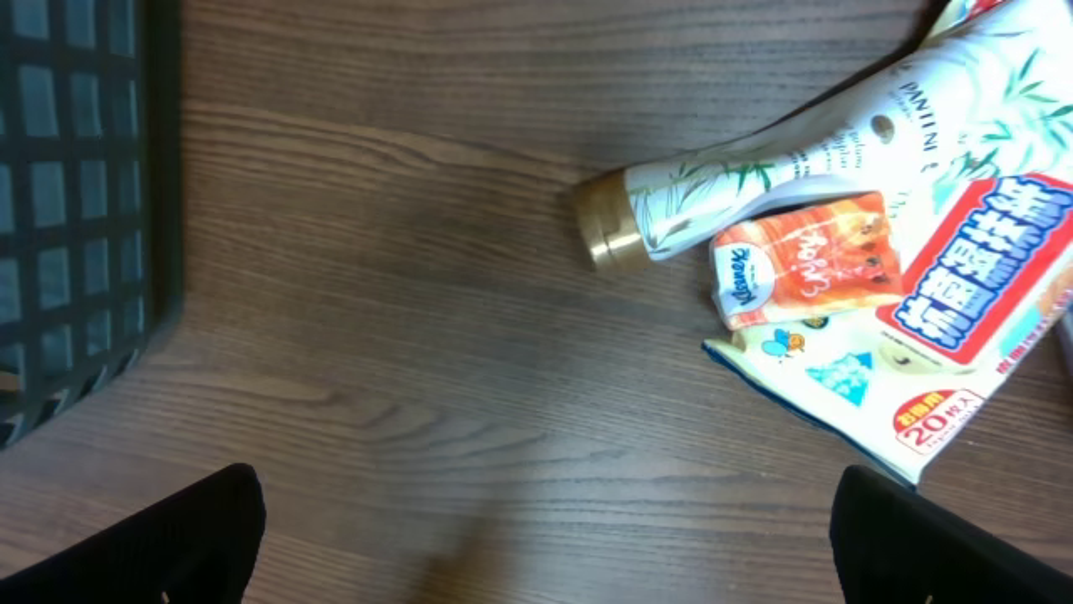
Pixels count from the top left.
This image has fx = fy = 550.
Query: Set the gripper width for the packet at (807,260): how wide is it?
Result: 4.8 cm
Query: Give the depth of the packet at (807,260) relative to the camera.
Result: 24.6 cm
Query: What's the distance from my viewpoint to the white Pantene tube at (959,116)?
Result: 21.2 cm
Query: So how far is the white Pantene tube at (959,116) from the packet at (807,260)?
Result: 7.8 cm
